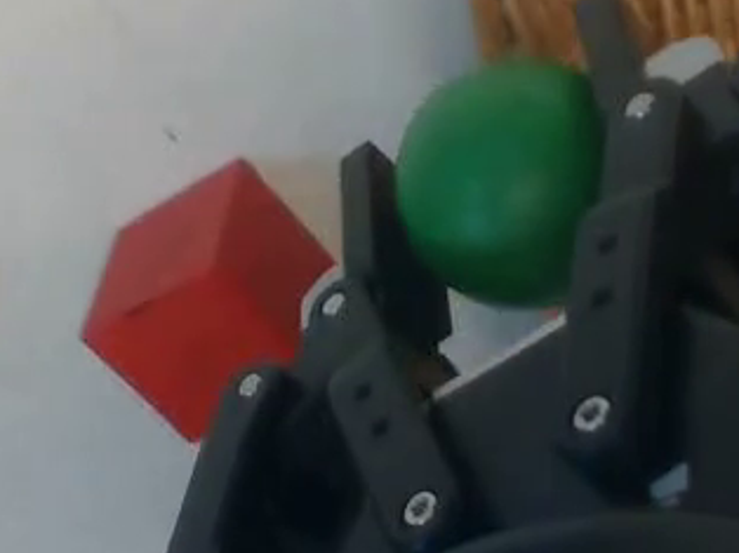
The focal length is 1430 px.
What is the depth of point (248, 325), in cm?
38.0
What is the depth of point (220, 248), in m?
0.375
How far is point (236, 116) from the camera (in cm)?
39.8
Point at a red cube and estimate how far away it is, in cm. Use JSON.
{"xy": [208, 276], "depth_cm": 37.0}
